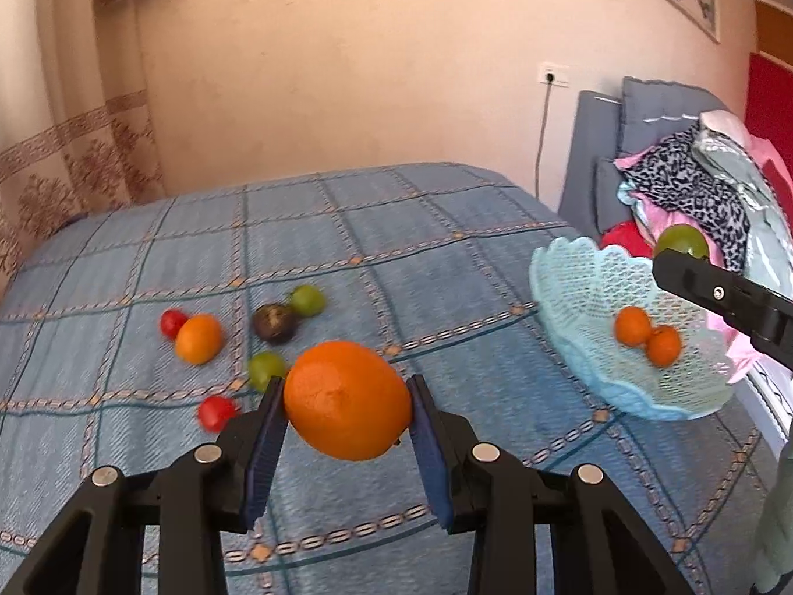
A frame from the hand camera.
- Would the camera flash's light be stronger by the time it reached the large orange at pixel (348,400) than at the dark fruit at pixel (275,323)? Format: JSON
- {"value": "yes"}
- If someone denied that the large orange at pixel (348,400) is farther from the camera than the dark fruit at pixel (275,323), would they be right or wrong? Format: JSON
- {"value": "right"}
